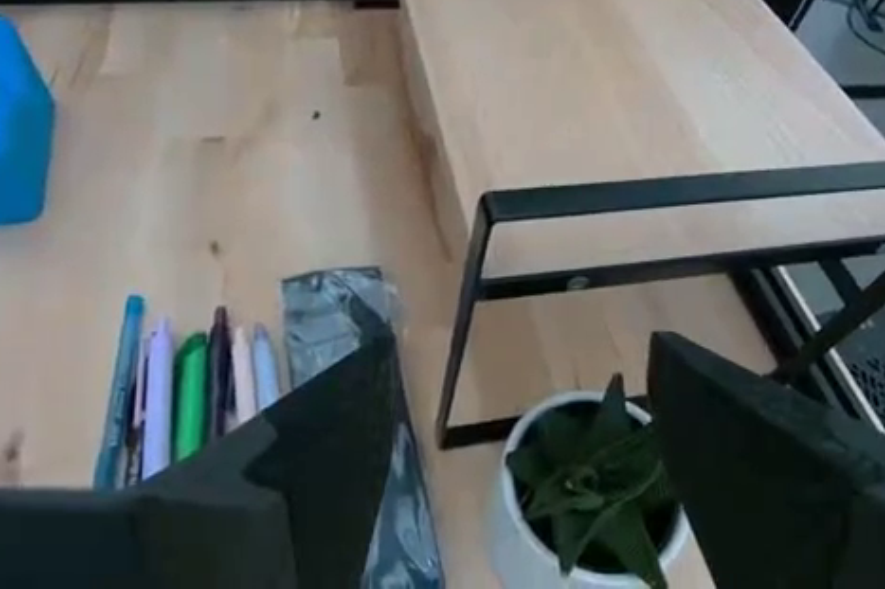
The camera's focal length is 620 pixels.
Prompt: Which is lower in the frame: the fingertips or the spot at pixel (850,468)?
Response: the spot at pixel (850,468)

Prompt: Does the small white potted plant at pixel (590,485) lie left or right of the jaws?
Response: right

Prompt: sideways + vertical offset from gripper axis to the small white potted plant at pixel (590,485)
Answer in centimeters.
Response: right by 3.5 and down by 10.4

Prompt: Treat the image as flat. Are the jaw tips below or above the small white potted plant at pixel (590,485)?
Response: above

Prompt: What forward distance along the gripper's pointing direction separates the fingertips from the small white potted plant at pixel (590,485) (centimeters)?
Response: 8.5

